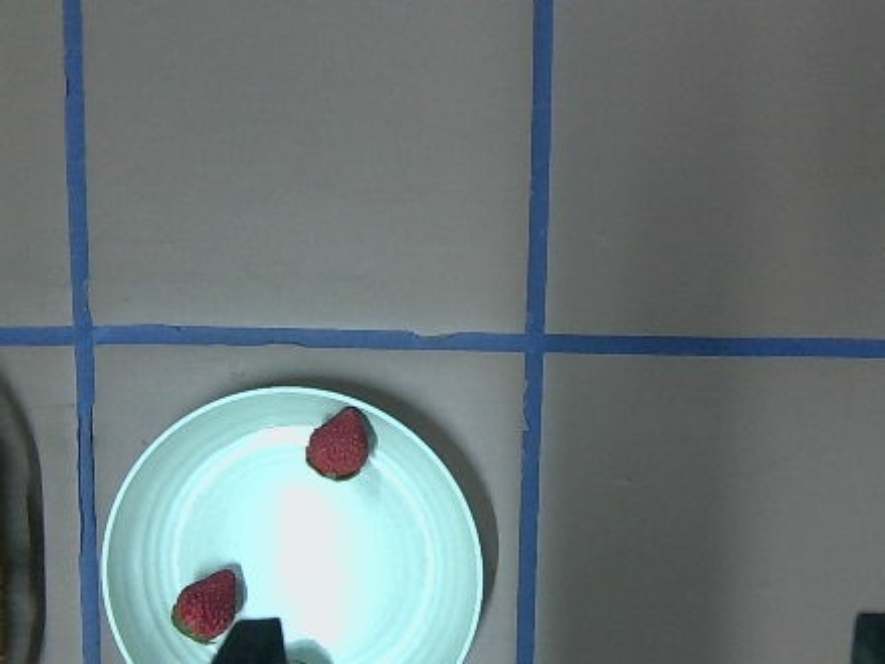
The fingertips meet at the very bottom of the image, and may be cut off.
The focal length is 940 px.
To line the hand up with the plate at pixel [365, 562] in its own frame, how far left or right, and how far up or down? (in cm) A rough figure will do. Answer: 9 cm to the left, then 11 cm down
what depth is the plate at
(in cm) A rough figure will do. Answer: 50 cm
